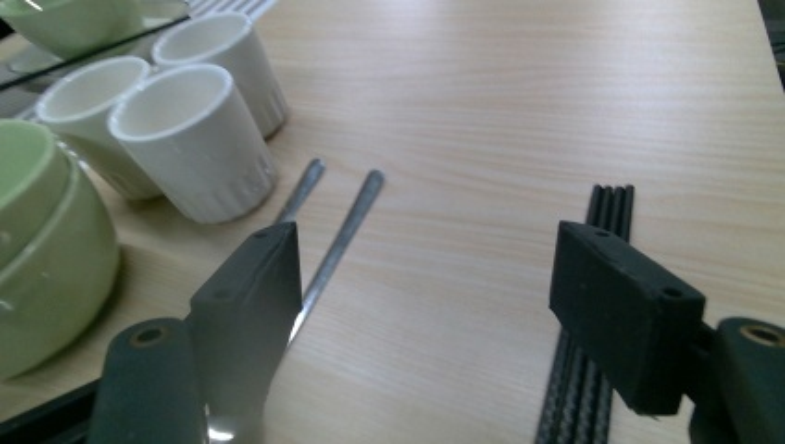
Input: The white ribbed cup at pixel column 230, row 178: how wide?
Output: 6.0 centimeters, roughly.
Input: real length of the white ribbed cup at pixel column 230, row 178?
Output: Estimated 8.7 centimeters.
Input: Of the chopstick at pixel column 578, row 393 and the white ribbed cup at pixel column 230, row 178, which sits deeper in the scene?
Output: The white ribbed cup is farther.
